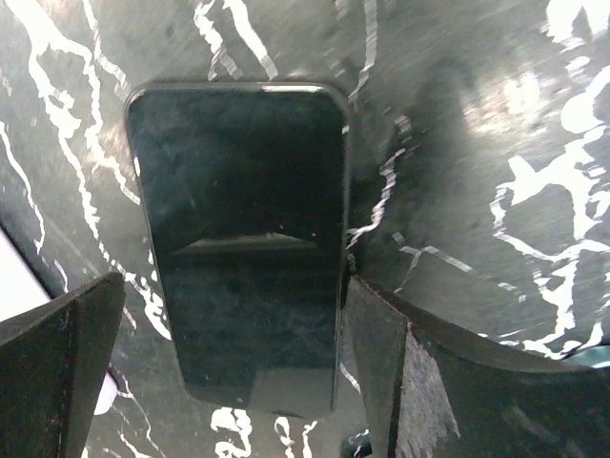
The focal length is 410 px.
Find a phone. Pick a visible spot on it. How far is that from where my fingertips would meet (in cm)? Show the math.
Where the fingertips would meet: pixel (231, 282), depth ≈ 14.9 cm
Phone: pixel (239, 145), depth ≈ 12.8 cm
Forward = object depth − fingertip depth = 12.8 − 14.9 = -2.1 cm
Right of the fingertips ≈ 0.4 cm
Down from the fingertips ≈ -4.5 cm
Distance = √(forward² + right² + down²) = √((-2.1)² + 0.4² + (-4.5)²) = 5.0 cm
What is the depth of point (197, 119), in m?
0.126
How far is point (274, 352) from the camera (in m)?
0.172
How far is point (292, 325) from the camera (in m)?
0.162
